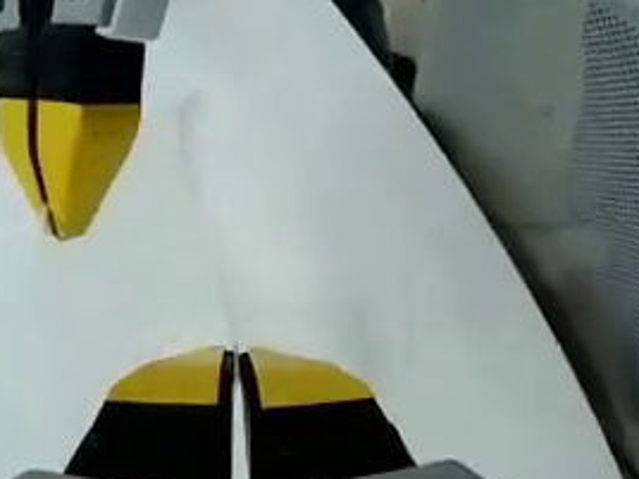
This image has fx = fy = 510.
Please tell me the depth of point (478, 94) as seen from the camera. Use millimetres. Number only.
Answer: 330
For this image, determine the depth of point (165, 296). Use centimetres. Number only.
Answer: 41.1
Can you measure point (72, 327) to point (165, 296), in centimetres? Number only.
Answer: 11.0
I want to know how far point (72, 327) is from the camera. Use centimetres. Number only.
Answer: 43.4
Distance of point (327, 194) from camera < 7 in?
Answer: No
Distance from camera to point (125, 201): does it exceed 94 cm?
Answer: No
